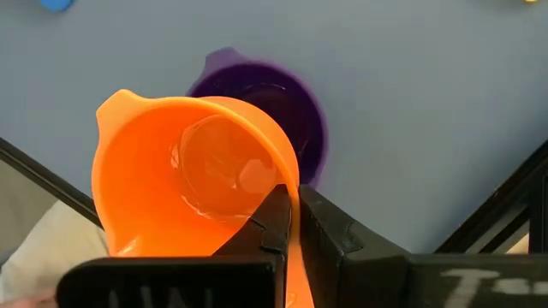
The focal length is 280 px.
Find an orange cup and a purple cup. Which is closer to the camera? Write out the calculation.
Orange cup: at (189, 171), depth ≈ 13.6 cm
Purple cup: at (294, 108), depth ≈ 20.9 cm
Comparison: 13.6 < 20.9
Answer: orange cup
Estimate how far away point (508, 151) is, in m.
0.200
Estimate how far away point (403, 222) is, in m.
0.229
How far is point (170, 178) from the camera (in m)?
0.133
